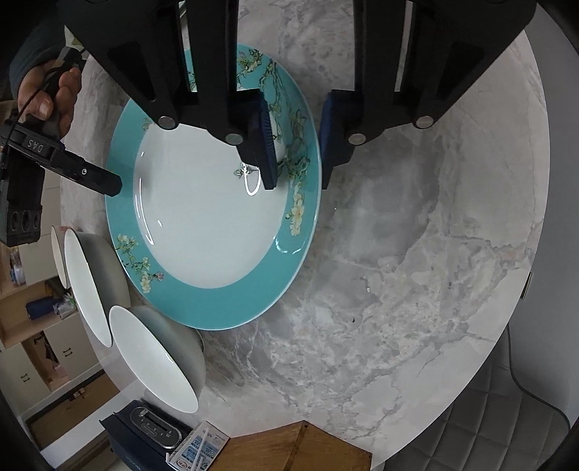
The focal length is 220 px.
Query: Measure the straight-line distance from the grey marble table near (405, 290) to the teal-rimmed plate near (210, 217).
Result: 14.4 centimeters
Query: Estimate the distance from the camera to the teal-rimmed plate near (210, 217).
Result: 15.6 centimeters
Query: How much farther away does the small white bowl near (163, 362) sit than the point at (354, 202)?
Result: 5.6 centimeters
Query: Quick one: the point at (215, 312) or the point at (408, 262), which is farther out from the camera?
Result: The point at (215, 312)
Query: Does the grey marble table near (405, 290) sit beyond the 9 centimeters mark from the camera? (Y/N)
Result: Y
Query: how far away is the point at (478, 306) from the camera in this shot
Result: 11.4 centimeters
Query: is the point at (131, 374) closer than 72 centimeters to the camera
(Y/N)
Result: Y
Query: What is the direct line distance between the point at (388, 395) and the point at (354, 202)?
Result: 16.7 centimeters
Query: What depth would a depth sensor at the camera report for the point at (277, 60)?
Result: 12.2 centimeters
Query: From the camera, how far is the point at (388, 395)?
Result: 14.9 centimeters
